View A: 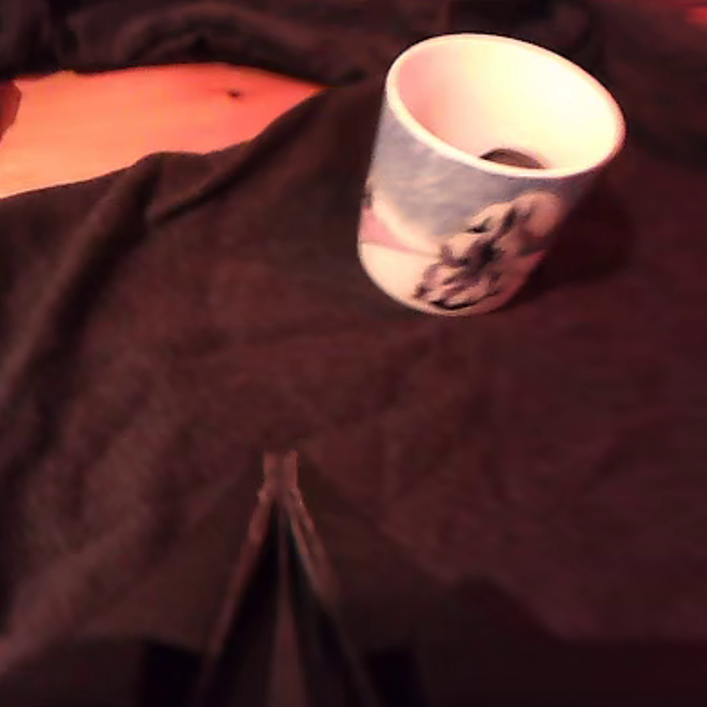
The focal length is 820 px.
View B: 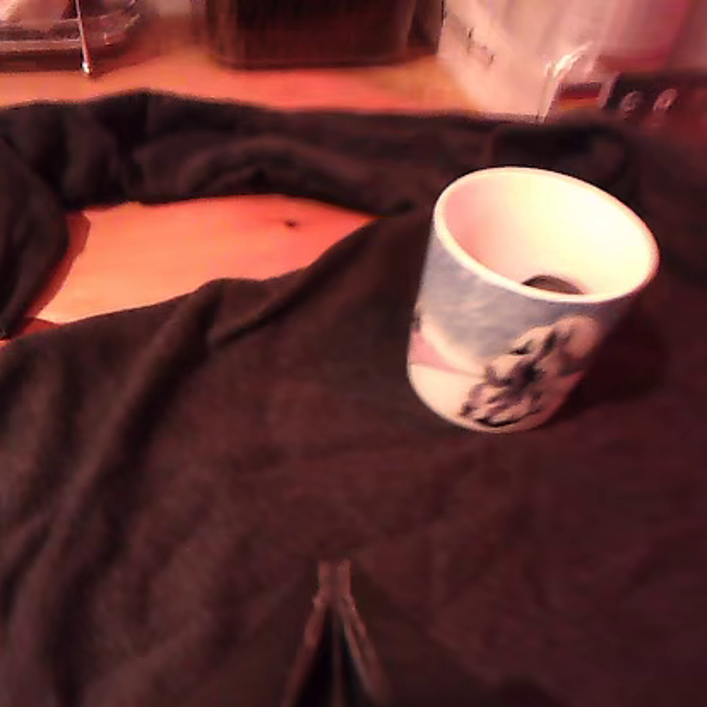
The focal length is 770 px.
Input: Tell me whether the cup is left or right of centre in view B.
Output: right
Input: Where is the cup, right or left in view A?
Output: right
